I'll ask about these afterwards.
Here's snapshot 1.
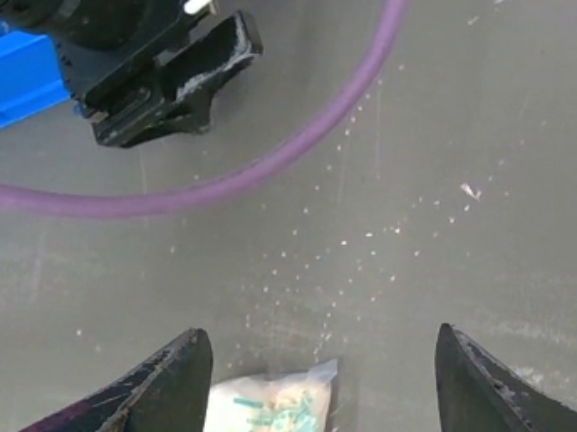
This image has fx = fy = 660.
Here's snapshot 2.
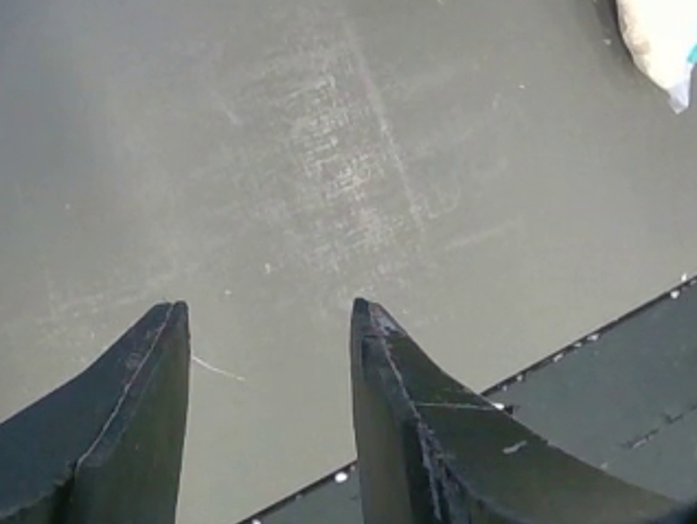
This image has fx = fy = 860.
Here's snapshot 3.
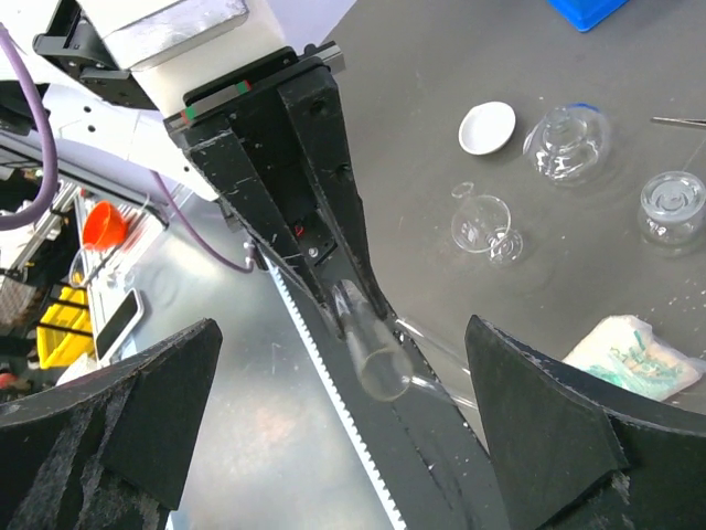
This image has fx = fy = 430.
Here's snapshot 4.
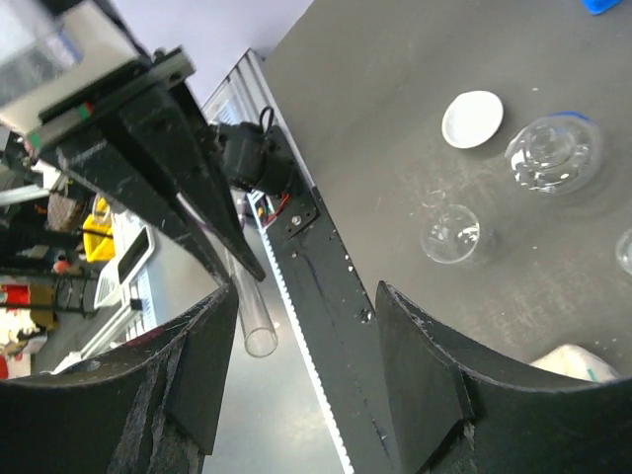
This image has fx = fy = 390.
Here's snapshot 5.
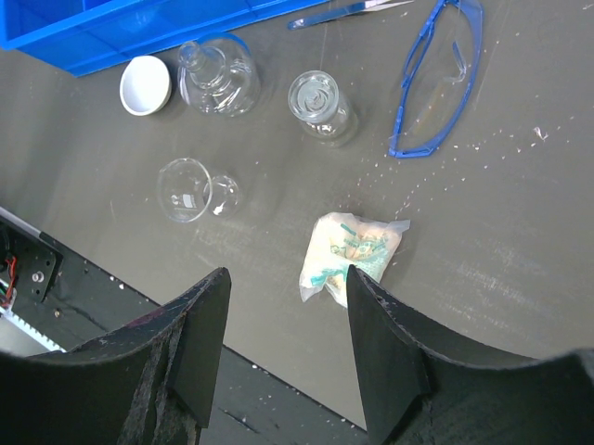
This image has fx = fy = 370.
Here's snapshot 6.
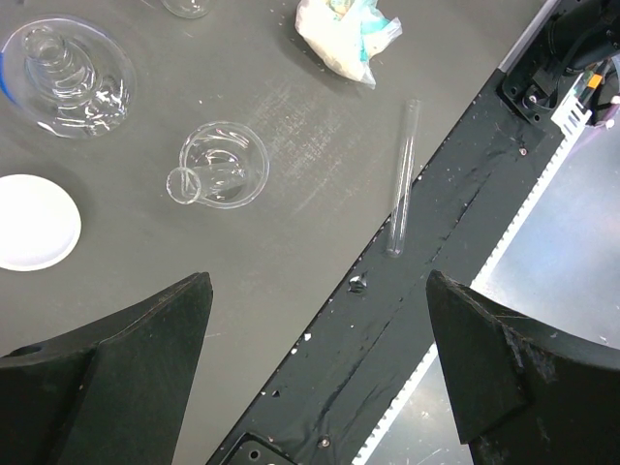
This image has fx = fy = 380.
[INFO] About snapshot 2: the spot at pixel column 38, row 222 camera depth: 34.5 cm.
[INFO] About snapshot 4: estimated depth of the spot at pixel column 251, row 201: 67.1 cm.
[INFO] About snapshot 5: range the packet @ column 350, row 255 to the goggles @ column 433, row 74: 18.1 cm.
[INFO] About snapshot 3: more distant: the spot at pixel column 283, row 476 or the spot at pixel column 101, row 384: The spot at pixel column 283, row 476.
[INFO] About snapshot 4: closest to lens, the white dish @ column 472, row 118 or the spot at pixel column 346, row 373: The white dish @ column 472, row 118.
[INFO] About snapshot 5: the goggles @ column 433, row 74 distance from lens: 32.8 cm.
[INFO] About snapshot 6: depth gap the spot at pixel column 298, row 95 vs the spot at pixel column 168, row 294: 21.7 cm.
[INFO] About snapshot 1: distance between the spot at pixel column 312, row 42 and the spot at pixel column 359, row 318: 17.6 cm.
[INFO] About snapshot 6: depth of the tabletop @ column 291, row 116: 33.1 cm.
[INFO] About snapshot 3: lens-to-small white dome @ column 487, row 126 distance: 49.5 cm.
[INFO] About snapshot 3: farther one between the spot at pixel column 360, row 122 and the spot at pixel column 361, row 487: The spot at pixel column 360, row 122.
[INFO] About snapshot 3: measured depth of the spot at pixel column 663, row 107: 41.0 cm.
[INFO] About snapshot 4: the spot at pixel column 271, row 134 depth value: 65.9 cm.
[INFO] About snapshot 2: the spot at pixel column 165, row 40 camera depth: 35.7 cm.
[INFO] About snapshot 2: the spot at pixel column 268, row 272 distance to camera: 38.5 cm.
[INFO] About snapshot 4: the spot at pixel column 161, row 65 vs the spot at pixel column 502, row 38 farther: The spot at pixel column 502, row 38.
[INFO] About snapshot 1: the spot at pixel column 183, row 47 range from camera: 30.8 cm.
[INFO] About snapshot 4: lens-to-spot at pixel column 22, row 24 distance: 11.2 cm.
